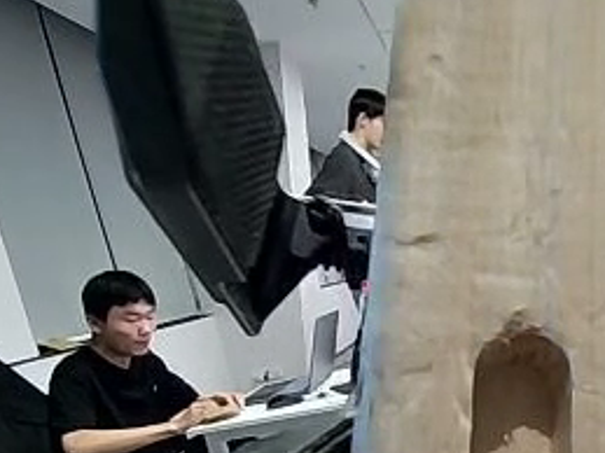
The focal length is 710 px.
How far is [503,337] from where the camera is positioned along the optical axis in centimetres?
7.9

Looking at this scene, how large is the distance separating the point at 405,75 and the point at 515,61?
0.01 meters

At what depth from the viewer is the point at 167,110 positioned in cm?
11.1

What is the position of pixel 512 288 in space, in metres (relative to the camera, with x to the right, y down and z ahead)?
(0.024, 0.006, 0.082)

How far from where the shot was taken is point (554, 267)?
82 millimetres

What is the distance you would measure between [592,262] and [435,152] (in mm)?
24

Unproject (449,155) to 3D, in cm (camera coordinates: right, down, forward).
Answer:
(1.8, -0.9, 9.1)

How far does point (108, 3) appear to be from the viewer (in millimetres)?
112

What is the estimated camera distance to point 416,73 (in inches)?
3.85

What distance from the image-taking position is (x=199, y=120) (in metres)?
0.11

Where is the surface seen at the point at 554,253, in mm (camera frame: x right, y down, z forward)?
(30, 2, 83)

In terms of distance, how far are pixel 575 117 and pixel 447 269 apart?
2.7cm

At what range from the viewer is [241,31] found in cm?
12.5

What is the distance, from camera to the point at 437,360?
78 millimetres

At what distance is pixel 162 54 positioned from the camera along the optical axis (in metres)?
0.11
